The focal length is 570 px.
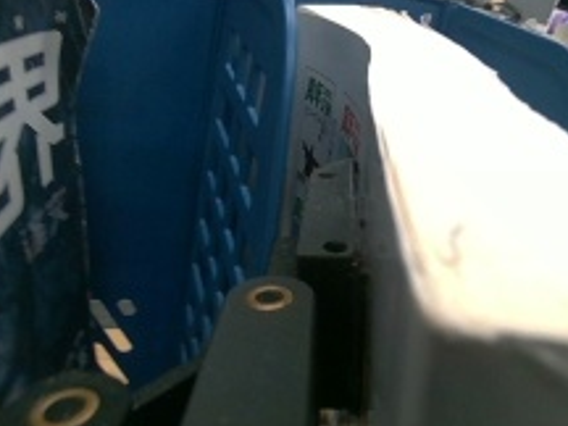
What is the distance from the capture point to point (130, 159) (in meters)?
0.205

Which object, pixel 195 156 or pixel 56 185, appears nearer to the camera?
pixel 56 185

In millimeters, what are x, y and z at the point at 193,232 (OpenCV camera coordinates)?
(-33, 7, 218)

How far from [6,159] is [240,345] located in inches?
3.69

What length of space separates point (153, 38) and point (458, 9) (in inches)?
4.21

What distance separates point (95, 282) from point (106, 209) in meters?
0.033

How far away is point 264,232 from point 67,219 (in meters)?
0.084

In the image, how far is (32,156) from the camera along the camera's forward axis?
0.498 ft

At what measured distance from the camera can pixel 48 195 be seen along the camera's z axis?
16.3 centimetres

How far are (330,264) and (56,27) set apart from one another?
106mm

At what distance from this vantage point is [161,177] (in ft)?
0.690

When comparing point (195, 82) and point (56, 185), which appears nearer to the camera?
point (56, 185)

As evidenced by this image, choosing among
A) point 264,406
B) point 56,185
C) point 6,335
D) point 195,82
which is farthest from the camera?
point 195,82

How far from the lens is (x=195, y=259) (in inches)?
8.21

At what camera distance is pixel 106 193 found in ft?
0.685

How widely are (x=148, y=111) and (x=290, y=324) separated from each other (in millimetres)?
141

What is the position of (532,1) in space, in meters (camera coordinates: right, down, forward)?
(1.981, -1.689, 4.253)

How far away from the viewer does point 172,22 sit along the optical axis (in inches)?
7.33

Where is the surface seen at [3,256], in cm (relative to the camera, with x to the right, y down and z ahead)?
(-6.4, 1.0, 14.0)

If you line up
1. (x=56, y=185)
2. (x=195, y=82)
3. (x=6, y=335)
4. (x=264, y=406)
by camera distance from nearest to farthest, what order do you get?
(x=264, y=406), (x=6, y=335), (x=56, y=185), (x=195, y=82)

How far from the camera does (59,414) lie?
0.067 meters

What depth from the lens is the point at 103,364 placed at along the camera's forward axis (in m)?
0.246
